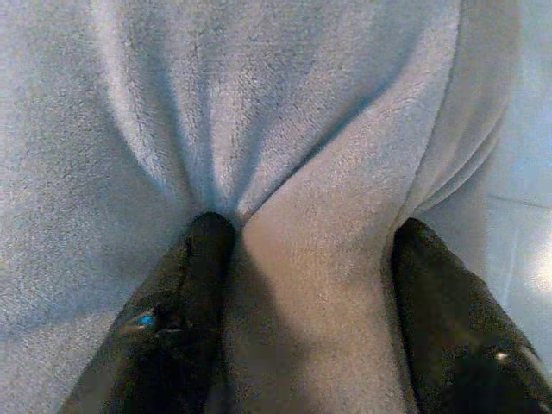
The camera depth at the spot at (53, 324) is 7.8 centimeters.
The spot at (231, 65) sits 7.1 centimeters from the camera.
Checking the spot at (236, 224) against the spot at (315, 104), the one with less depth is the spot at (315, 104).
In camera coordinates, the spot at (468, 98) has a depth of 7.7 centimeters.
